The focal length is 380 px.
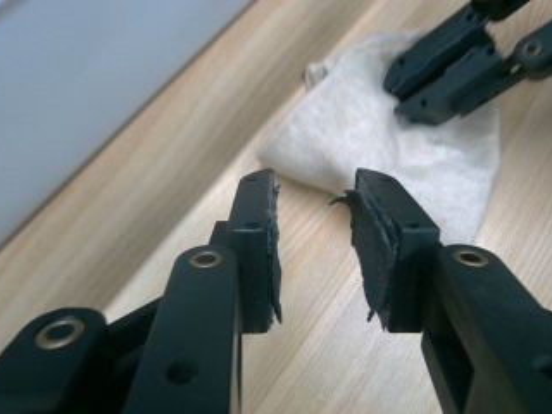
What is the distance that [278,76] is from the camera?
0.172m

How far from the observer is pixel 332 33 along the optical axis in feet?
0.598

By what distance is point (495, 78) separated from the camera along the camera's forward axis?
13.1 centimetres

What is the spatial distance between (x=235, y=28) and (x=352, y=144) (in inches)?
3.51

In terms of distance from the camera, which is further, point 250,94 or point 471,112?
point 250,94

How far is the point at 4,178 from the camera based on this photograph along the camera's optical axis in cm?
11.9

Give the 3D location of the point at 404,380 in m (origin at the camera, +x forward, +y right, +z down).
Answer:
(0.138, 0.048, 0.065)

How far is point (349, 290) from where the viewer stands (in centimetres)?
14.6

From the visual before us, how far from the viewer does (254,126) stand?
0.164 metres

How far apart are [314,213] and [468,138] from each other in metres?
0.065

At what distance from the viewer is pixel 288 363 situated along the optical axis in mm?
137

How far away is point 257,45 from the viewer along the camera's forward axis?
0.579ft

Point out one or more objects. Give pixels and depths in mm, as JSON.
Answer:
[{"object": "cloth", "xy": [388, 147], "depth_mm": 136}]

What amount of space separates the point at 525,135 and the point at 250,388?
167mm

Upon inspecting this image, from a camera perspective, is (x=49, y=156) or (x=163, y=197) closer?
(x=49, y=156)

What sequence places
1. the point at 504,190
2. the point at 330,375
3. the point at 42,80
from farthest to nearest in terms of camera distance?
the point at 504,190 > the point at 330,375 > the point at 42,80

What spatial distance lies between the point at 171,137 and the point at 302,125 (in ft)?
0.191

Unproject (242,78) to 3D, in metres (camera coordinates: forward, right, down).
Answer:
(0.170, -0.015, -0.058)
